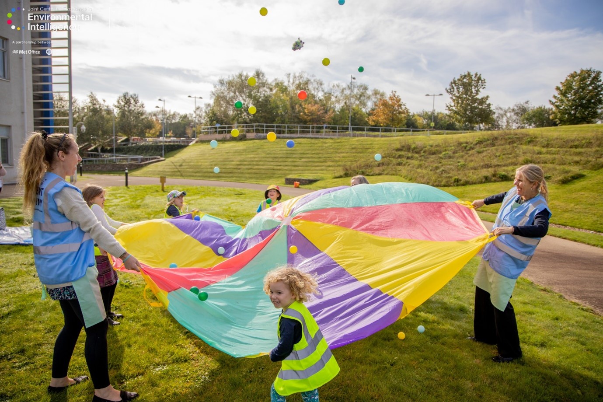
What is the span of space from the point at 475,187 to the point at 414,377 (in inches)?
619

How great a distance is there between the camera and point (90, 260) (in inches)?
105

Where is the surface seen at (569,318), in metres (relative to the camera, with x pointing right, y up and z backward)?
(3.40, -1.49, -4.55)

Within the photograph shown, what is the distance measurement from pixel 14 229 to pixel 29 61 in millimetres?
12213

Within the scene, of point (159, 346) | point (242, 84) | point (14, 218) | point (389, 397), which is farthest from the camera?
point (242, 84)

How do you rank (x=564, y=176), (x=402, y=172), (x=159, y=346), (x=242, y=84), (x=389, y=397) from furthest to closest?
(x=242, y=84)
(x=402, y=172)
(x=564, y=176)
(x=159, y=346)
(x=389, y=397)

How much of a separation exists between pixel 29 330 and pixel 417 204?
472 cm

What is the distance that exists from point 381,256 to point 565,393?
1964 mm

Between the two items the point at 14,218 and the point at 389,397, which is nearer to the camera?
the point at 389,397

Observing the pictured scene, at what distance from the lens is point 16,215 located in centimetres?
912

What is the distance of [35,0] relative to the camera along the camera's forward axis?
15805 mm

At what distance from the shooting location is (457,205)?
15.4 feet

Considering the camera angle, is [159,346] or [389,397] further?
[159,346]

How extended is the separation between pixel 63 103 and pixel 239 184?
2369 centimetres

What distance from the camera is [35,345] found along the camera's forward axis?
11.7 feet

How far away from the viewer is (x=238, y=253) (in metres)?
4.82

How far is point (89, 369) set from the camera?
2.66 m

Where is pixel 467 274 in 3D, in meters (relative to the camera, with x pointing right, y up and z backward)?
(2.89, -1.28, -6.25)

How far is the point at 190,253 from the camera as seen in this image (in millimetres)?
4910

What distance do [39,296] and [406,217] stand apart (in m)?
4.83

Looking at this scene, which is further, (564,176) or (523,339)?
(564,176)

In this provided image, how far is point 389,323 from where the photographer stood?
10.4 feet

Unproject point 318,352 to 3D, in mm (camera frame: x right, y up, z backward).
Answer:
(114, -1034, -2451)
